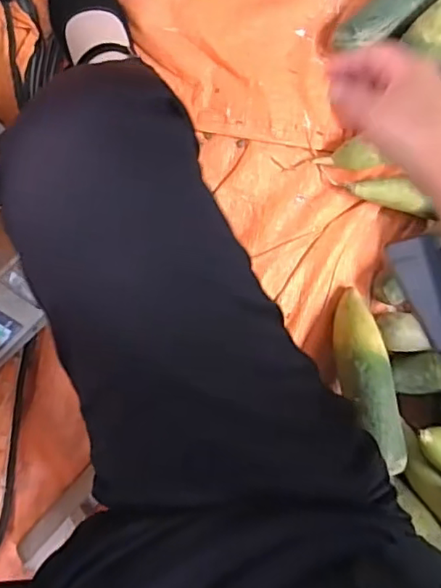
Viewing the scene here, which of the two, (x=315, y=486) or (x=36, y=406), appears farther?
(x=36, y=406)

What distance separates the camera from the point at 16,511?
0.704 meters

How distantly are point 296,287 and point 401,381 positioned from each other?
175mm

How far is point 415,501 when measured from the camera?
29.11 inches

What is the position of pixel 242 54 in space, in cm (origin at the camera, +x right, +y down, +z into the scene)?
(2.9, -30.7, 69.3)

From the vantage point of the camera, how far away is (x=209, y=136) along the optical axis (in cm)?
70.6

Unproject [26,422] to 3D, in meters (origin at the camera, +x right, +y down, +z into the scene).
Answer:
(-0.236, 0.150, 0.689)

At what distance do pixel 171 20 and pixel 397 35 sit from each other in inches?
11.14

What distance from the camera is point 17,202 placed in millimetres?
274

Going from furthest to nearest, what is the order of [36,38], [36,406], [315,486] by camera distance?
[36,406]
[36,38]
[315,486]

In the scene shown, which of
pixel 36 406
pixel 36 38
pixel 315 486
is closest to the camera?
pixel 315 486

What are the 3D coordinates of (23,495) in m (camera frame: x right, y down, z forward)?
(-0.240, 0.238, 0.704)

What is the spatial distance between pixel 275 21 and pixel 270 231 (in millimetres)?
271

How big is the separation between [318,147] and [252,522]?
0.507 metres

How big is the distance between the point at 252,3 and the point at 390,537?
0.596 m

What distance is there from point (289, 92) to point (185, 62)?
5.54 inches

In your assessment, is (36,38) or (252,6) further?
(252,6)

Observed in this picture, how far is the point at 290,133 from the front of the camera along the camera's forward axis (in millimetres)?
725

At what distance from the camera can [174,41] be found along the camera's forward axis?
0.683 m

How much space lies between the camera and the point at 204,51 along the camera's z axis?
691 millimetres

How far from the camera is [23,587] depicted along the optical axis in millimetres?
426

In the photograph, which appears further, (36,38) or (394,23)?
(394,23)

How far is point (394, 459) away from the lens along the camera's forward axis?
67.9 centimetres
